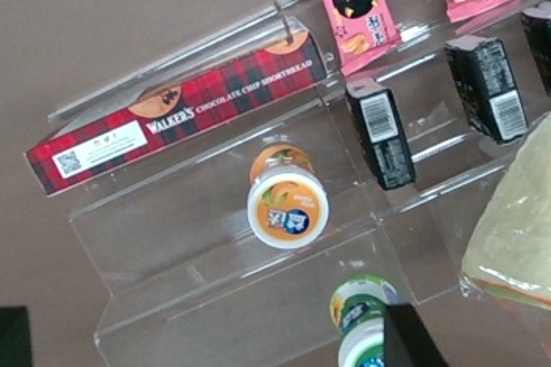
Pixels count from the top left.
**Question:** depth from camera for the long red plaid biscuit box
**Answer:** 462 mm

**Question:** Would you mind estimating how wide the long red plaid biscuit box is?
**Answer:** 43 mm

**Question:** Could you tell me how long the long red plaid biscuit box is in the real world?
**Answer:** 236 mm

